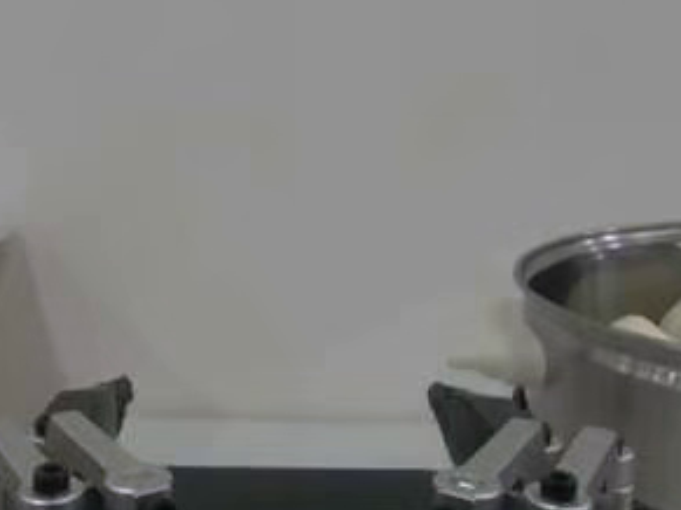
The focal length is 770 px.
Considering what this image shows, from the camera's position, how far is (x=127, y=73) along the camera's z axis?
0.71m

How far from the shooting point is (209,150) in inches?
28.43

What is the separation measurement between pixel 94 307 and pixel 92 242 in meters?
0.07

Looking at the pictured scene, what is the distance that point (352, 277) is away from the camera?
734mm

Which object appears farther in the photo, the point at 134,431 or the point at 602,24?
the point at 134,431

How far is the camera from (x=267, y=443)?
71.5 cm

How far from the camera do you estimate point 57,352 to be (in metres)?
0.78

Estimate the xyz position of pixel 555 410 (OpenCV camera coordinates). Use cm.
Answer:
(9.3, 6.8, 35.6)

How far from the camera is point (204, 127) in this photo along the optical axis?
71.8cm

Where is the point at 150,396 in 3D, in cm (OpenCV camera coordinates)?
(-19.5, 14.4, 77.9)

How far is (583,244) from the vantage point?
0.47 meters

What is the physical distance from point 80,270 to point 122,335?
79 mm

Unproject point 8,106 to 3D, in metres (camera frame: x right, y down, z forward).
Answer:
(-0.333, -0.148, 0.731)

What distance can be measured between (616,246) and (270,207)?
0.34 metres

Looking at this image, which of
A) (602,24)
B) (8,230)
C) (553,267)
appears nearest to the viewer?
(553,267)

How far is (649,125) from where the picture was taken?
0.68 metres

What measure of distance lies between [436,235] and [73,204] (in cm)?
35.5

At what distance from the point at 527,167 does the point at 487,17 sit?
0.14 m

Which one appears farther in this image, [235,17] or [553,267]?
[235,17]

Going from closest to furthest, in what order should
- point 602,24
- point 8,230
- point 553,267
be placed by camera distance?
point 553,267, point 602,24, point 8,230

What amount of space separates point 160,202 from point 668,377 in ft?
1.76

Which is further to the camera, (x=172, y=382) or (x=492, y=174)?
(x=172, y=382)

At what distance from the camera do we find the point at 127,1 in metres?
0.70
